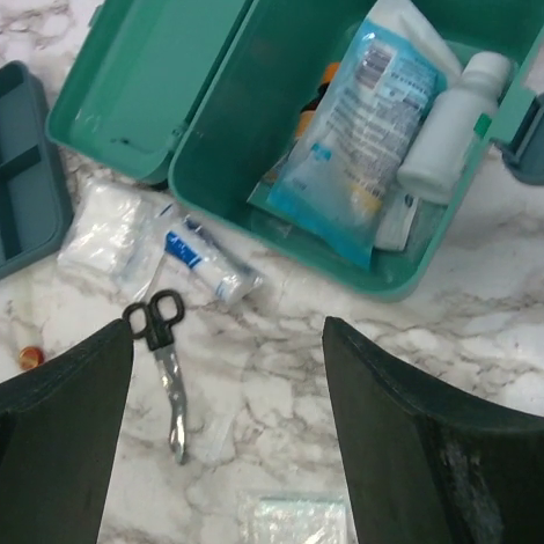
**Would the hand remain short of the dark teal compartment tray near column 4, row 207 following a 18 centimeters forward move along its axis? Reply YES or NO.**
YES.

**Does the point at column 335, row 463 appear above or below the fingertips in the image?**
In the image, the point at column 335, row 463 is below the fingertips.

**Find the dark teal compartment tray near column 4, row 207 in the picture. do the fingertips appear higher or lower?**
In the picture, the fingertips appear lower than the dark teal compartment tray near column 4, row 207.

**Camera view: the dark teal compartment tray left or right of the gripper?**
Left, no doubt.

